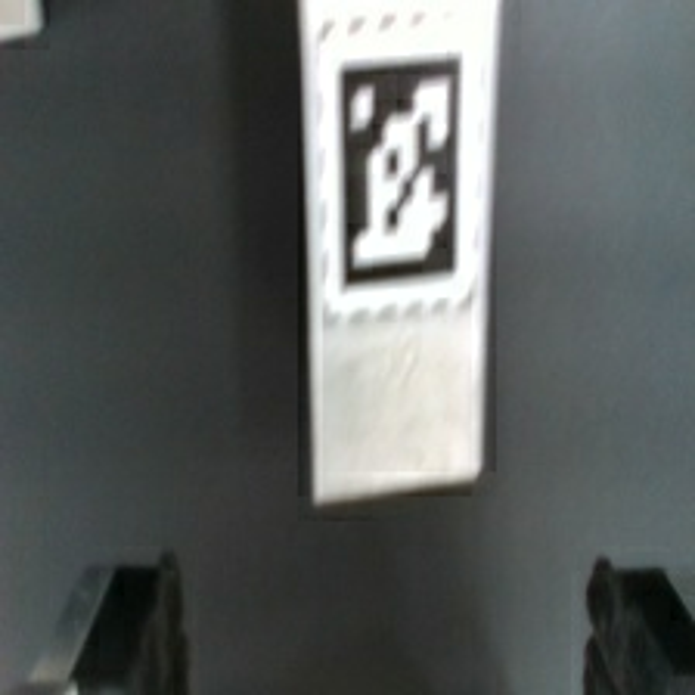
closer one? pixel <367, 159> / pixel <44, 618> Answer: Pixel <367, 159>.
Which one is more in the foreground, pixel <364, 367> or pixel <237, 178>? Answer: Pixel <364, 367>.
Which one's nearer, pixel <138, 345> or pixel <395, 131>? Answer: Pixel <395, 131>.
what is distance of pixel <305, 302> to the camera
In m, please. Answer: About 0.111 m.
Estimate the real-world distance between pixel <364, 367> and pixel <44, 618>. In m, please. Answer: About 0.091 m.
